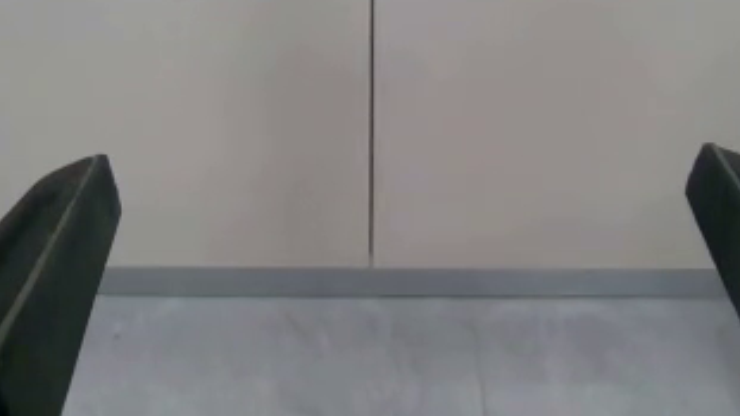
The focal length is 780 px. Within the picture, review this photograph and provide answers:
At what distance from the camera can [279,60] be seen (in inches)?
24.27

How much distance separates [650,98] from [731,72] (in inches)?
2.56

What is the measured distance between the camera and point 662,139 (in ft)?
2.238

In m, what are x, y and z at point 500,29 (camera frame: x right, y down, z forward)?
(0.100, -0.139, 0.600)

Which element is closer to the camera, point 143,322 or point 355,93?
point 355,93

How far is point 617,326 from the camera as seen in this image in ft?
2.931

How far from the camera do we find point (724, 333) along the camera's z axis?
2.931 ft

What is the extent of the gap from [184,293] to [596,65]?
53.1 centimetres

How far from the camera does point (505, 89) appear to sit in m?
0.641

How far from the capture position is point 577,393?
2.737ft

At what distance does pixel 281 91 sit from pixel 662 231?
403 mm

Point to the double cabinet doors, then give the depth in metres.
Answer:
[372, 13], 0.590 metres

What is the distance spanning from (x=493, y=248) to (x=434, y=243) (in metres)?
0.061

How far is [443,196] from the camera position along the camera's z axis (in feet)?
2.398

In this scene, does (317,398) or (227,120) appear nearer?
(227,120)

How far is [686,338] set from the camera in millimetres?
884

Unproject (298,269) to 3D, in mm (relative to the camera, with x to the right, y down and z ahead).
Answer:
(-82, 69, 871)
